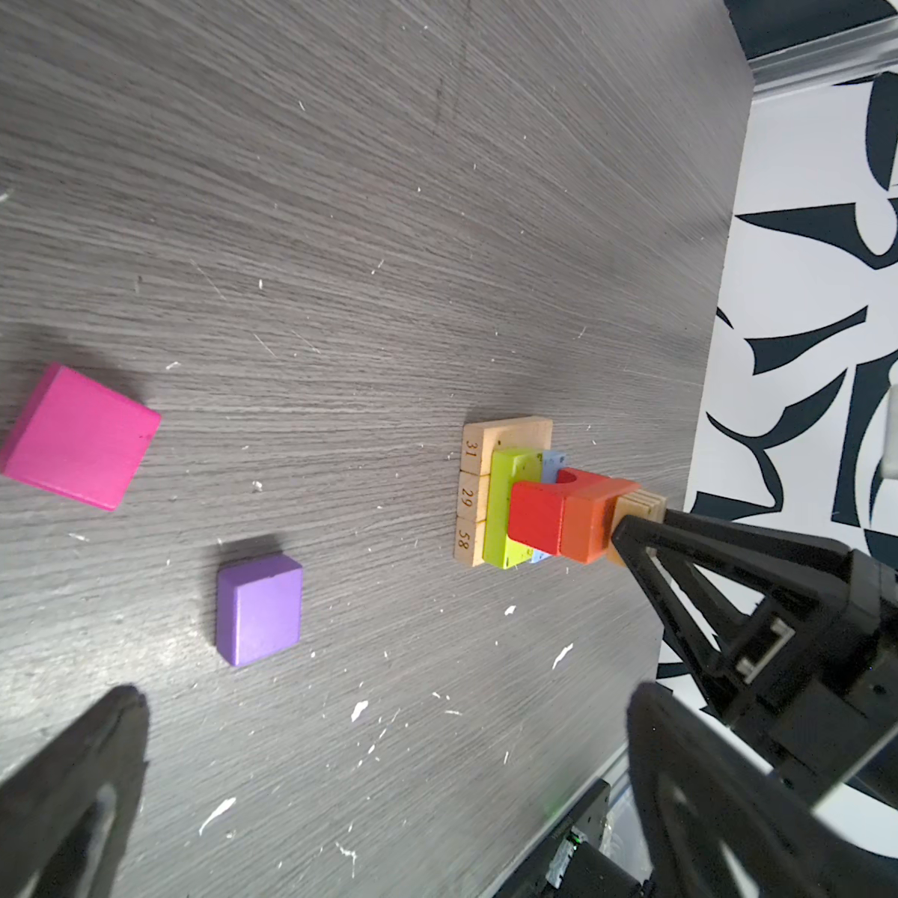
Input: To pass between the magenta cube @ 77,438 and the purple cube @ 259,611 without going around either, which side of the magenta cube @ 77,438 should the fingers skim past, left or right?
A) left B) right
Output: B
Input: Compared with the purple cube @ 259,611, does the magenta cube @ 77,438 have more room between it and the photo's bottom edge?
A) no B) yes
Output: B
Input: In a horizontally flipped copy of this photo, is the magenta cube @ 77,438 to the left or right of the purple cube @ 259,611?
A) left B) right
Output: B
